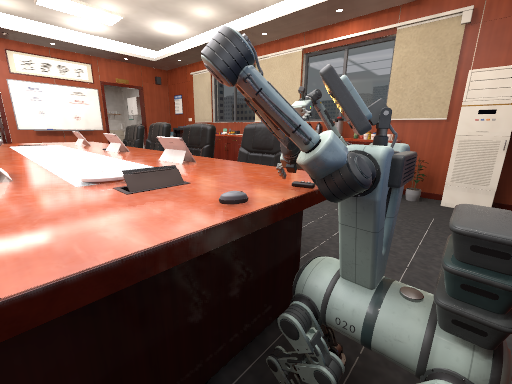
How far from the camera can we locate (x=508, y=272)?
478mm

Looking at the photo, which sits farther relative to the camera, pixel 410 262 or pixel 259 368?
pixel 410 262

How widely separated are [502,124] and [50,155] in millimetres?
4657

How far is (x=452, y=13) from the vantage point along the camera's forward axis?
315.2 cm

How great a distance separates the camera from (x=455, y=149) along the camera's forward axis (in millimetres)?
3156

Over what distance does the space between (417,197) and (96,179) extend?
3914 millimetres

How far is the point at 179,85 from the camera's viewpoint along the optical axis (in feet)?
24.637

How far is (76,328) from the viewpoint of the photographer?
0.592m

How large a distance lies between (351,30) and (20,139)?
287.29 inches

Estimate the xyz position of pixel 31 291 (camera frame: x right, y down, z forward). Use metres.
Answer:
(-0.332, 0.147, 0.361)

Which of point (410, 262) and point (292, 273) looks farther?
point (410, 262)

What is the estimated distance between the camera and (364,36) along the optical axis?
3.932m

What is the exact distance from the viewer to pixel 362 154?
0.587 meters

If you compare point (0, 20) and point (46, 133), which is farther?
point (46, 133)

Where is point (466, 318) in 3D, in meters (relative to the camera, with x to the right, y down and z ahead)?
(0.450, 0.270, 0.522)

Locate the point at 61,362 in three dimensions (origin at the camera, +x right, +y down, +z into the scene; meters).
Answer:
(-0.462, 0.405, 0.581)

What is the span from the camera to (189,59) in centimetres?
653.0

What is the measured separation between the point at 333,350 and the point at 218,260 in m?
0.652

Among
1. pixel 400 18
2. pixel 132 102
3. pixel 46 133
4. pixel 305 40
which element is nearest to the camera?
pixel 400 18

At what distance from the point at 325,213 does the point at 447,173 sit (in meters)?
1.787

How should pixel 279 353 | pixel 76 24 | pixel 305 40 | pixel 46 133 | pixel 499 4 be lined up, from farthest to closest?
pixel 46 133
pixel 76 24
pixel 305 40
pixel 499 4
pixel 279 353

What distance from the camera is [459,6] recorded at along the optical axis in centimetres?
315.1

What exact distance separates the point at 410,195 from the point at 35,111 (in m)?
7.924
